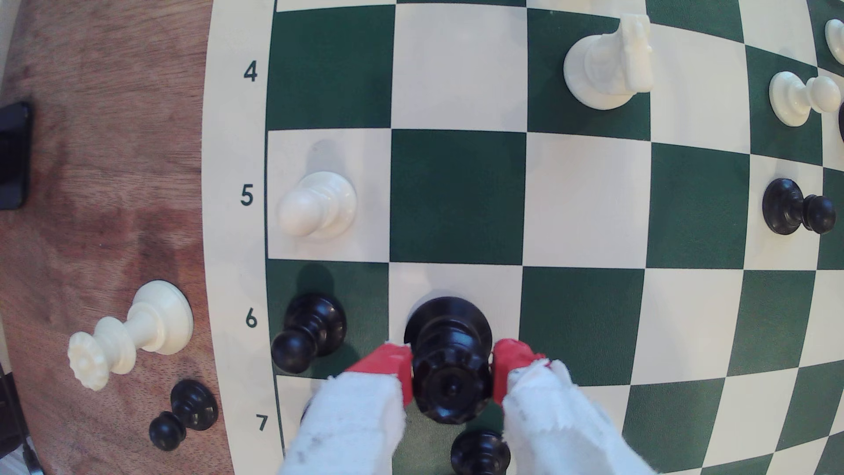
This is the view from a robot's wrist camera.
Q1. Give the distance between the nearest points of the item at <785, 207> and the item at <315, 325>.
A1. 13.1 centimetres

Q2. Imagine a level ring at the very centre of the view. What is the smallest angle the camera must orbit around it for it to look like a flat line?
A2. 81 degrees

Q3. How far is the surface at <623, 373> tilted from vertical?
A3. 90 degrees

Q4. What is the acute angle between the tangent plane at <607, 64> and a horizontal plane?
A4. 75 degrees

